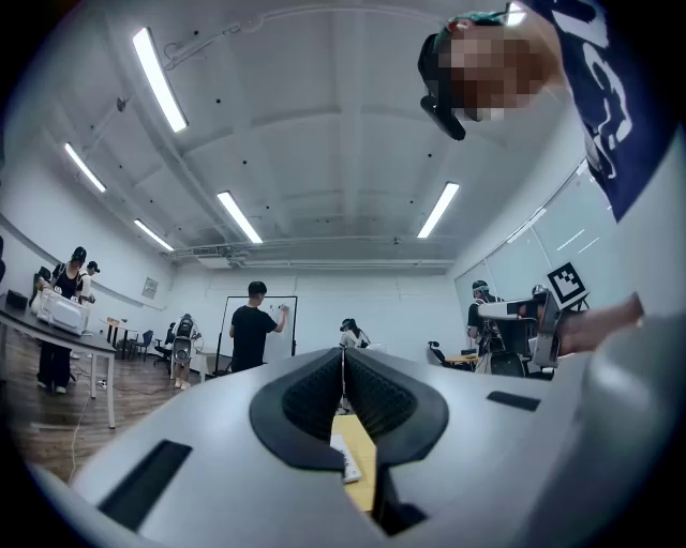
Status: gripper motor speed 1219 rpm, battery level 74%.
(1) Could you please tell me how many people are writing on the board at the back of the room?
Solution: There is one person writing on the board.
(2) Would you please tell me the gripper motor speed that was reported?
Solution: 1219 rpm
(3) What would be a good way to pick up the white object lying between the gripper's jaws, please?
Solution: Close the jaws gently around its sides.
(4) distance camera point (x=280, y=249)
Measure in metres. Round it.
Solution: 4.2 m
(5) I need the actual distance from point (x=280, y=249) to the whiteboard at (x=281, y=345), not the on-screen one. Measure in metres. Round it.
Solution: 2.9 m
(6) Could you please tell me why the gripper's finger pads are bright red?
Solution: The gripper's finger pads are actually black, not bright red.
